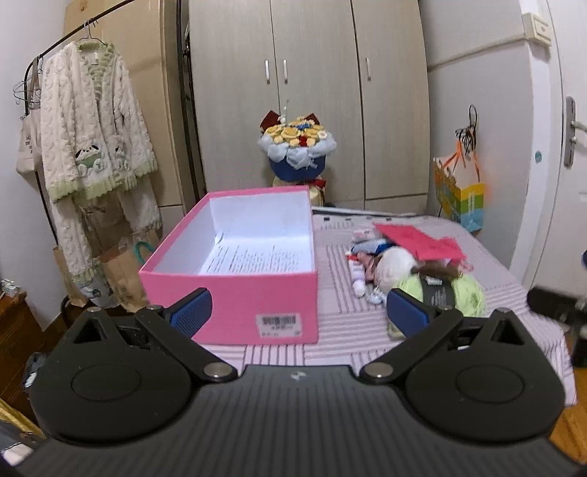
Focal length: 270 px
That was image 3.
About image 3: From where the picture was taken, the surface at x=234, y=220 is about 55 cm away.
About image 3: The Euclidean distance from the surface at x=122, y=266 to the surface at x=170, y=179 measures 49 cm.
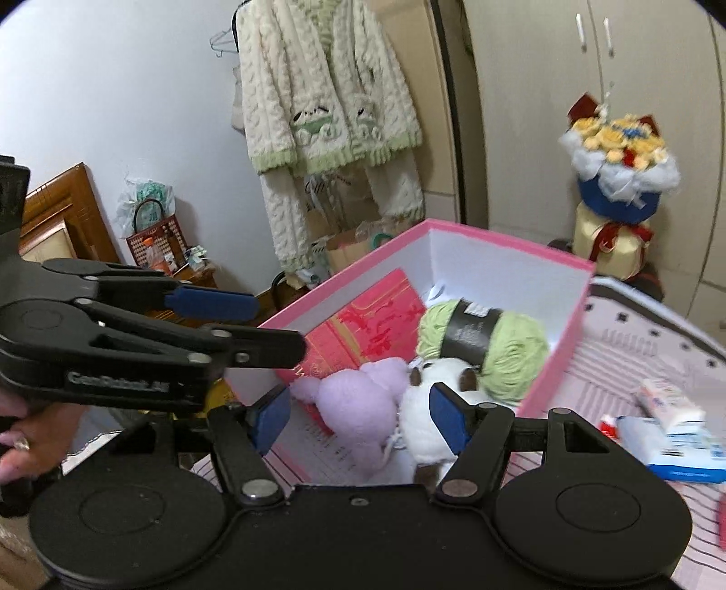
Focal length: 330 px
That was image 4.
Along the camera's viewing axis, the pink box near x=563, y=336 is 20 cm out.
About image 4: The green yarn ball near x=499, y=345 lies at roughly 26 cm from the camera.
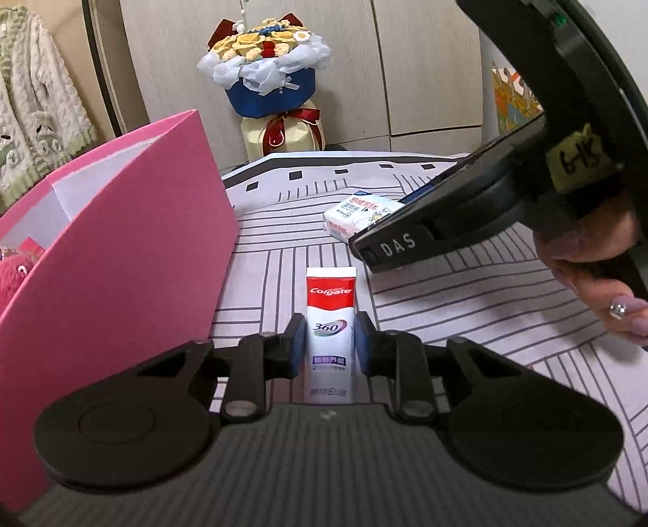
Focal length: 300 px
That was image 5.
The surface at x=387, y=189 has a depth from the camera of 29 cm.
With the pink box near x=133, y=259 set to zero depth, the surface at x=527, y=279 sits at 6 cm.
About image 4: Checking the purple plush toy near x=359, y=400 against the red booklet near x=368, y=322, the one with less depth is the purple plush toy.
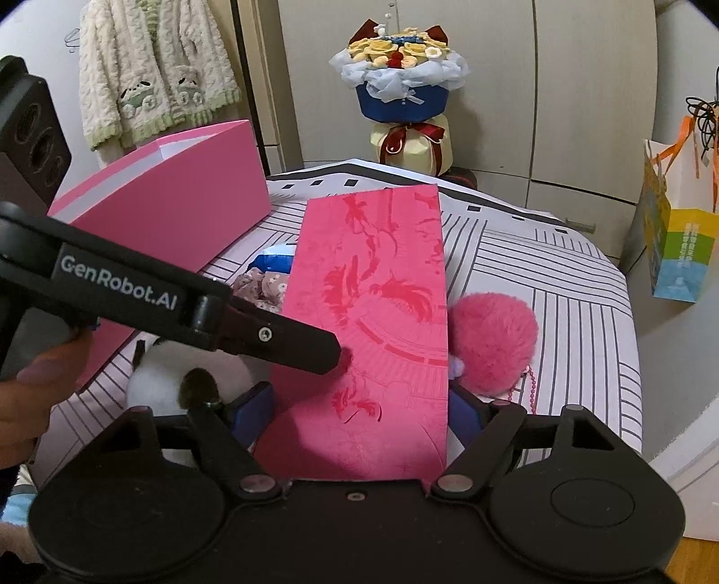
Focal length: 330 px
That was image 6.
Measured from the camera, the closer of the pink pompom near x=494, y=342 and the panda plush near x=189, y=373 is the panda plush.
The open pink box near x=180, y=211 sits 25 cm from the camera.
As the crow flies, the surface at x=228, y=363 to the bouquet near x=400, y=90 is 62 cm.
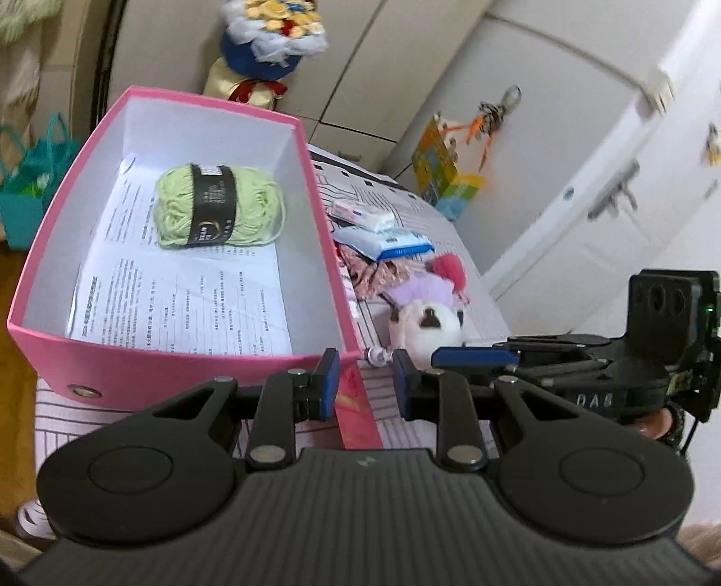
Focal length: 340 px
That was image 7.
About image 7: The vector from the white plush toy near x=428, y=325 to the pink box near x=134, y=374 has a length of 25 cm.
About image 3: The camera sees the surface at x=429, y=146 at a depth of 118 cm.
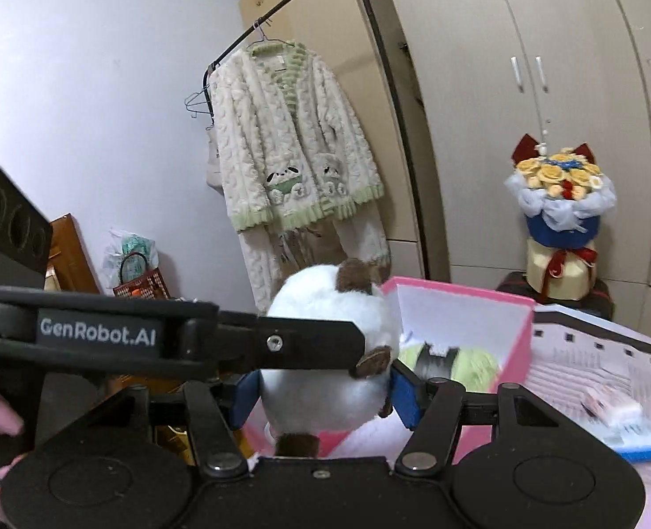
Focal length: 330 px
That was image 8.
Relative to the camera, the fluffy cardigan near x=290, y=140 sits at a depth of 100 cm.
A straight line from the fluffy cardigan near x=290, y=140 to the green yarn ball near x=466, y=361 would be 89 cm long.
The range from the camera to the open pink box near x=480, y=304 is 37 cm.
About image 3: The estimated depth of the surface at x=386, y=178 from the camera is 122 cm.
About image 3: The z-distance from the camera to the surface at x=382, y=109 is 109 cm.
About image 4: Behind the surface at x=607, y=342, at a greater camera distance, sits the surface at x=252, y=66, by 37 cm.
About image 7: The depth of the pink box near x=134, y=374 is 14 cm.
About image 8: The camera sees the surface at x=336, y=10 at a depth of 102 cm.
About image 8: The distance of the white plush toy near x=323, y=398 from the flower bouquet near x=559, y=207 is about 66 cm.
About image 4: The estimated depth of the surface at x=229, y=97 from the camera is 117 cm.
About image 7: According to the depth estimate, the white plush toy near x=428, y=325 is 32 cm from the camera.
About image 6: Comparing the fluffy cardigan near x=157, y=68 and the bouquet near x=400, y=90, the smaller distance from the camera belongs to the bouquet.
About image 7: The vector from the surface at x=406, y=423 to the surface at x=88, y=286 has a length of 32 cm.
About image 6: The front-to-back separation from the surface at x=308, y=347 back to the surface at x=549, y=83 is 45 cm.
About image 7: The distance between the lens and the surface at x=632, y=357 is 17 cm.
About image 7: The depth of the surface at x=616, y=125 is 56 cm.
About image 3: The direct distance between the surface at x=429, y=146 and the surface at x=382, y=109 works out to 31 cm.
